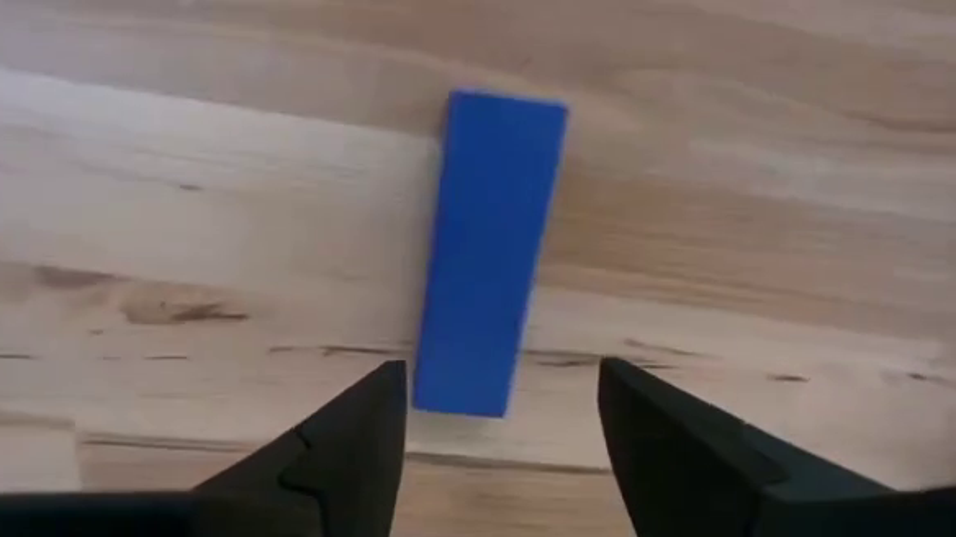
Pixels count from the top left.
wrist cam up-down from the gripper's centerline to the purple bar: up 0.019 m
jaw tips to the purple bar forward along the approach axis: 0.029 m
fingertip-to-purple bar lateral offset: left 0.004 m
